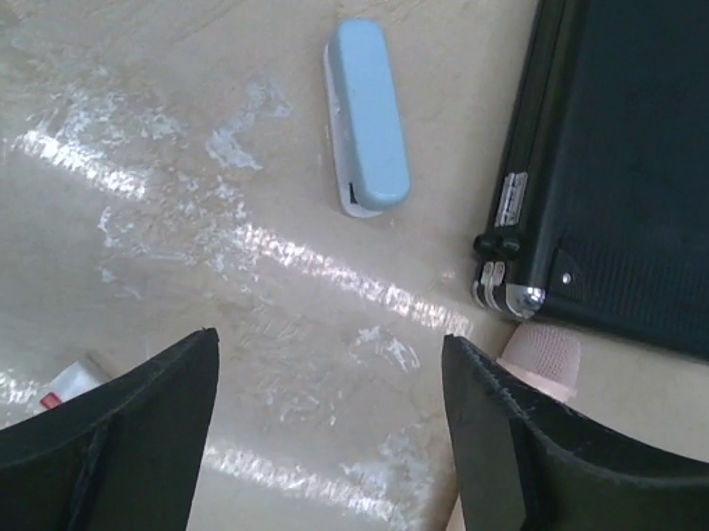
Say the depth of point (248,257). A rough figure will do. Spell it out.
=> twelve inches
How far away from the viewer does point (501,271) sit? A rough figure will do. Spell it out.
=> twelve inches
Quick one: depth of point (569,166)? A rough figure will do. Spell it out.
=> twelve inches
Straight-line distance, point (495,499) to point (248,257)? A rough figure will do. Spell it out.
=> nine inches
